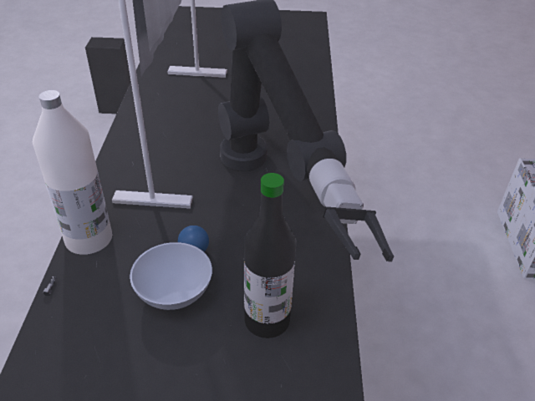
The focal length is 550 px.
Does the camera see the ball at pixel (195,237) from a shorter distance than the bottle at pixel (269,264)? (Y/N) N
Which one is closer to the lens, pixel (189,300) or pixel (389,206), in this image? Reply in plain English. Looking at pixel (189,300) and pixel (389,206), the camera sits closer to pixel (189,300).
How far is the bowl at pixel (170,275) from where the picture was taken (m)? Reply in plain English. Along the camera's viewing axis, the bowl at pixel (170,275) is 0.978 meters out.
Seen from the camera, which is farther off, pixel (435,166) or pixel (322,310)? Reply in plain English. Given pixel (435,166) and pixel (322,310), the farther one from the lens is pixel (435,166).
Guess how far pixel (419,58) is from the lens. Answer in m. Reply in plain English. Measured from the camera, pixel (419,58) is 3.304 meters away.
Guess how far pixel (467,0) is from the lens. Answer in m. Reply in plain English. Pixel (467,0) appears at a camera distance of 3.996 meters.
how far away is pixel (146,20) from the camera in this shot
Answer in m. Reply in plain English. Pixel (146,20) has a depth from the camera of 0.964 meters.
